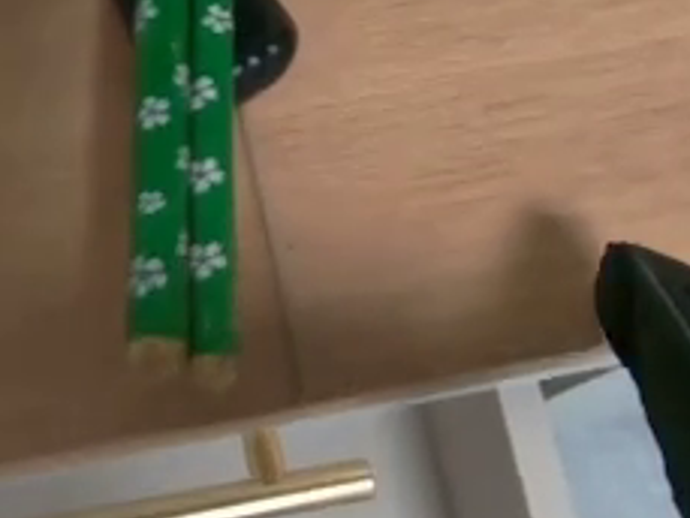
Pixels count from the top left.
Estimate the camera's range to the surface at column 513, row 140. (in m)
Estimated at 0.159 m.

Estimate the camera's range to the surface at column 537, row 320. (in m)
Estimated at 0.154 m.

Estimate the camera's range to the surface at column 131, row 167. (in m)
Estimated at 0.150 m.

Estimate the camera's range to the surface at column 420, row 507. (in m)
Estimated at 0.536 m.

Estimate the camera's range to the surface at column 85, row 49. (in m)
Estimated at 0.154 m.

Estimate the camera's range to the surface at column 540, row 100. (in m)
Estimated at 0.162 m.

